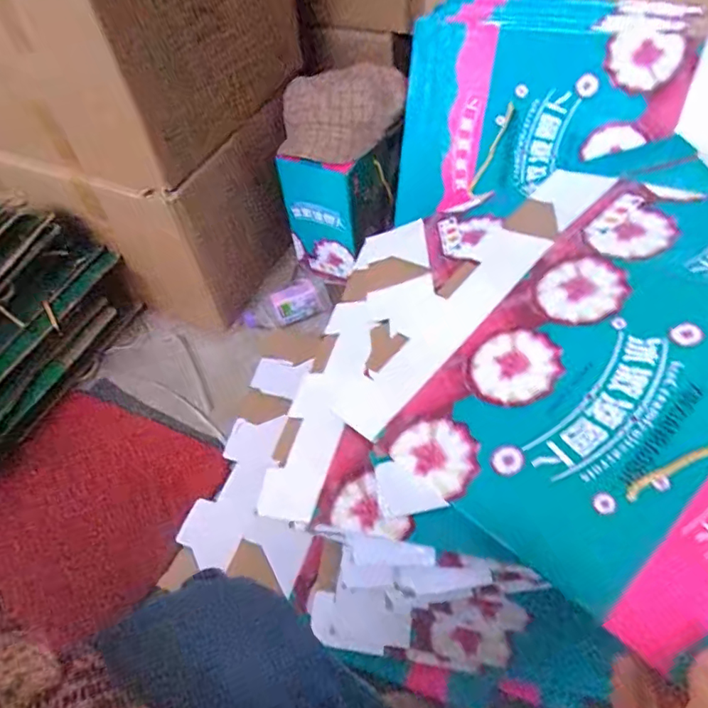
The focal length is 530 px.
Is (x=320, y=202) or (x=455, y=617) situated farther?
(x=320, y=202)

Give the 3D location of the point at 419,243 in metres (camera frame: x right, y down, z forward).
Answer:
(0.094, -0.160, 0.767)

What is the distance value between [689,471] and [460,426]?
19.7 cm

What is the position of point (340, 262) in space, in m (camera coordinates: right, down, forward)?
(-0.026, -0.183, 1.062)

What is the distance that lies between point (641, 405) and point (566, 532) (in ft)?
0.45

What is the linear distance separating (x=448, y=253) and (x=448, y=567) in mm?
413

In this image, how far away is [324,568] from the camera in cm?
69.6

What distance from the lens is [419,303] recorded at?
2.261ft

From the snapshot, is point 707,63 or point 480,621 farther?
point 707,63

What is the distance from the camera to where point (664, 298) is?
535 millimetres

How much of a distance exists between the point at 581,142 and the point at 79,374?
92.8 cm

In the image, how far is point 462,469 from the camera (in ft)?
1.68

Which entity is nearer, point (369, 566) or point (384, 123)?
point (369, 566)

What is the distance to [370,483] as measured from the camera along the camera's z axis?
567mm

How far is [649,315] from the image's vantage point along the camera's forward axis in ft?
1.75

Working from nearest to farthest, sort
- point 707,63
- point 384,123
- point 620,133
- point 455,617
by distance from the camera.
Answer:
point 455,617, point 707,63, point 620,133, point 384,123

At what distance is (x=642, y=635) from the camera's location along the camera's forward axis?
1.228 ft

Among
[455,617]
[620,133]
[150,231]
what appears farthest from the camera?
[150,231]

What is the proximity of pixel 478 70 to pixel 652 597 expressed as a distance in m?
0.73

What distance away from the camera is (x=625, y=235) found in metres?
0.60

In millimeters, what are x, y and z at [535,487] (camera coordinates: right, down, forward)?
(163, 120, 476)

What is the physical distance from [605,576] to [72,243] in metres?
0.91

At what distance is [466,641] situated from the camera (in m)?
0.61
